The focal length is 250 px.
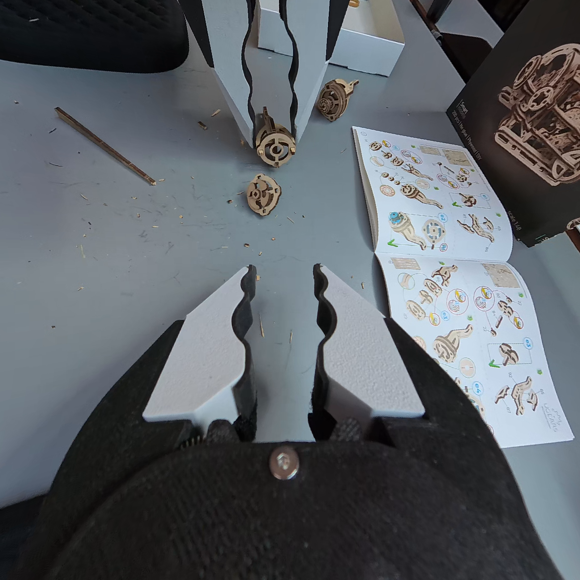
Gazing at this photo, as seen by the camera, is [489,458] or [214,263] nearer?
[489,458]

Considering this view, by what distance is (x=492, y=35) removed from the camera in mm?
432

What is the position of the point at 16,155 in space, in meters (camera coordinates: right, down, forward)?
(-0.200, -0.099, 0.180)

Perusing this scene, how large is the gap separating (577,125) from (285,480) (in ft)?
1.09

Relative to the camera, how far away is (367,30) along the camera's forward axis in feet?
1.13

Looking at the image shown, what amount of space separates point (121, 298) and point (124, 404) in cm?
12.0

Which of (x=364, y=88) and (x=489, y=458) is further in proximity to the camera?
(x=364, y=88)

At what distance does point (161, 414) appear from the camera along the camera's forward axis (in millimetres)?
63

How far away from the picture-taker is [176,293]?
0.558ft

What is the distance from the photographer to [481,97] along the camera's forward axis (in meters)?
0.27

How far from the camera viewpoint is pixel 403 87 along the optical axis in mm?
317

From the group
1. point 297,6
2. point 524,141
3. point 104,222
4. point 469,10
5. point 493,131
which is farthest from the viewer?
point 469,10

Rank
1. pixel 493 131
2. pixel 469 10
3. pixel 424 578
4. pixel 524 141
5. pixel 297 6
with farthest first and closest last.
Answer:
1. pixel 469 10
2. pixel 493 131
3. pixel 524 141
4. pixel 297 6
5. pixel 424 578

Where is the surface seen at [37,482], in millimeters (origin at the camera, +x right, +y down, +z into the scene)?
(-126, 96, 123)

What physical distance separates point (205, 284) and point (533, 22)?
36.7 cm

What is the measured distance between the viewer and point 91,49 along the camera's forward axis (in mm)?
212

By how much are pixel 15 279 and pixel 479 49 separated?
65.1 centimetres

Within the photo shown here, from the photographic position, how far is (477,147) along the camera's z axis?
0.932ft

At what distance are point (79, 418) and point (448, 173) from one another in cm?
36.2

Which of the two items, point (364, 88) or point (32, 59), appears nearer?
point (32, 59)

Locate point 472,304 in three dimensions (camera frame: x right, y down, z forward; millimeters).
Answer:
(152, 12, 209)

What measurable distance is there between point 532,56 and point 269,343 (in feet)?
1.14

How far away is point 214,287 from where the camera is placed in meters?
0.18
